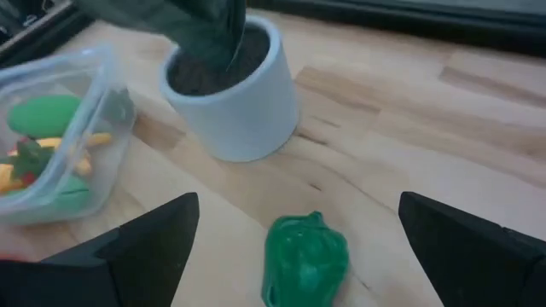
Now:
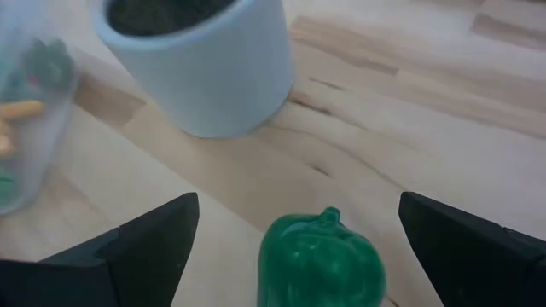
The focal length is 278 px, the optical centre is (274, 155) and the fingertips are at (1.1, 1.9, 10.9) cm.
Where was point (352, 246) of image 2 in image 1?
[325, 234]
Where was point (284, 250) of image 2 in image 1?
[280, 238]
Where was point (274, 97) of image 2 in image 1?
[282, 132]
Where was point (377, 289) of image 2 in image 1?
[341, 264]
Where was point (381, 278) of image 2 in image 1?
[345, 258]
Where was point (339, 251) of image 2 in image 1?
[316, 238]
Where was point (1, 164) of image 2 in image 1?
[82, 179]
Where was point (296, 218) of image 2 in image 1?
[290, 217]
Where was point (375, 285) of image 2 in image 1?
[340, 261]
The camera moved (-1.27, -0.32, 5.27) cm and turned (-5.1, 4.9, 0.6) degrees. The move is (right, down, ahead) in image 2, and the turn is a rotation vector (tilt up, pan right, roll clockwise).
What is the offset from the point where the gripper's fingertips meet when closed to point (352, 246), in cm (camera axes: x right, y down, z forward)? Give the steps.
Match in image 1: (325, 234)
Lens distortion: small
Corrected for the turn = (325, 234) rotated by (5.1, -4.9, -0.6) degrees = (301, 207)
Parallax in x = 301 - 352 = -51 px
Pixels from centre = 301 - 274 = 27 px
Depth = (focal length * move right - pixels from centre * move ahead) / parallax = (278 * (-1.27) - 27 * 5.27) / (-51) = (-353.06 - 142.29) / (-51) = -495.35 / (-51) = 9.7 cm
Right of the camera = (x - centre x) * depth / focal length = (352 - 274) * 9.7 / 278 = 2.7 cm
Down from the camera = (y - centre y) * depth / focal length = (246 - 155) * 9.7 / 278 = 3.2 cm
From the fingertips = (right, down, depth) - fingertips = (2.7, 3.2, 9.7) - (1.1, 1.9, 10.9) = (1.6, 1.3, -1.2) cm
Is that point where the fingertips would close? yes
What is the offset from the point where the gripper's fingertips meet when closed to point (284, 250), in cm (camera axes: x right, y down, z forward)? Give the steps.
Match in image 1: (280, 238)
Lens distortion: small
Corrected for the turn = (280, 238) rotated by (5.1, -4.9, -0.6) degrees = (257, 212)
Parallax in y = 212 - 250 = -38 px
Pixels from centre = 212 - 155 = 57 px
Depth = (focal length * move down - pixels from centre * move ahead) / parallax = (278 * (-0.32) - 57 * 5.27) / (-38) = (-88.96 - 300.39) / (-38) = -389.35 / (-38) = 10.2 cm
Right of the camera = (x - centre x) * depth / focal length = (284 - 274) * 10.2 / 278 = 0.4 cm
Down from the camera = (y - centre y) * depth / focal length = (250 - 155) * 10.2 / 278 = 3.5 cm
From the fingertips = (right, down, depth) - fingertips = (0.4, 3.5, 10.2) - (1.1, 1.9, 10.9) = (-0.7, 1.6, -0.7) cm
Is that point where the fingertips would close? maybe
